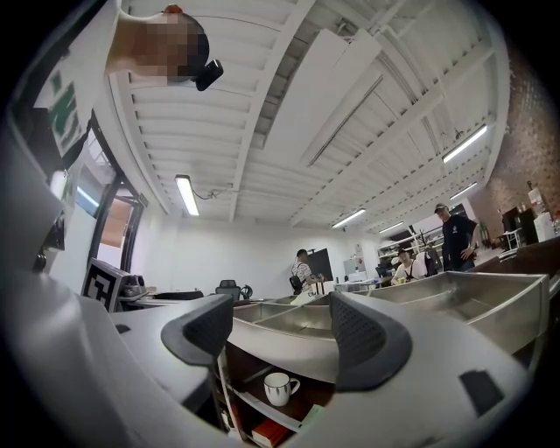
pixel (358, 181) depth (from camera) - 2.689 m
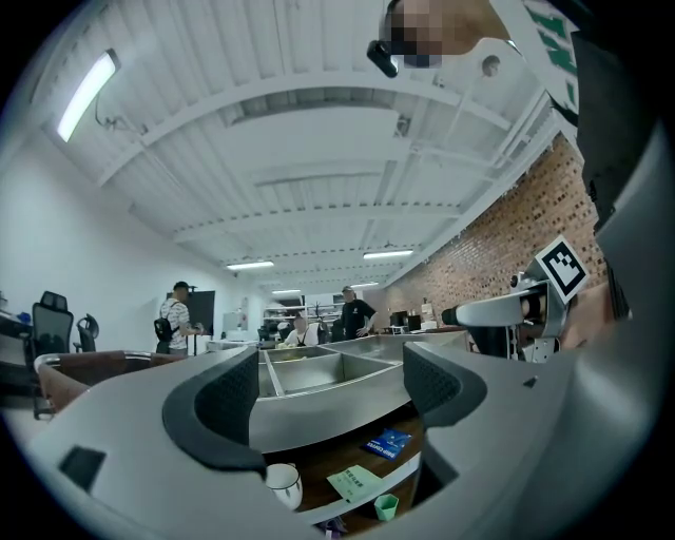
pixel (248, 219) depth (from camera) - 2.478 m
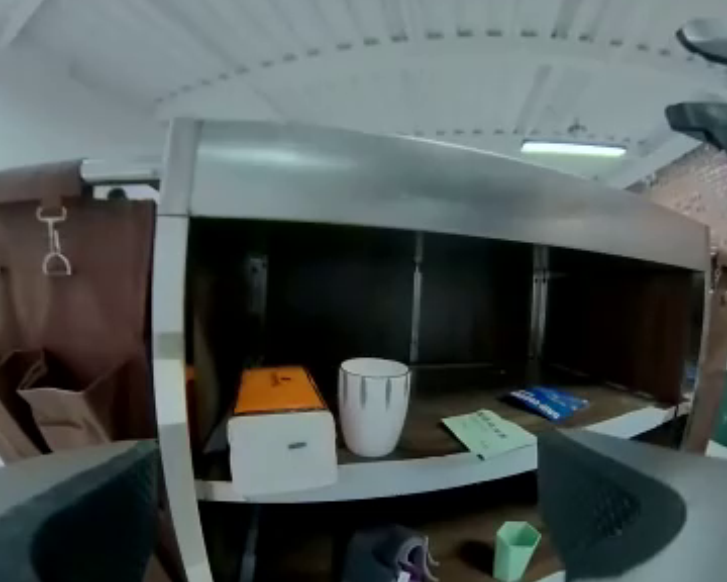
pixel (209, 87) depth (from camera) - 2.576 m
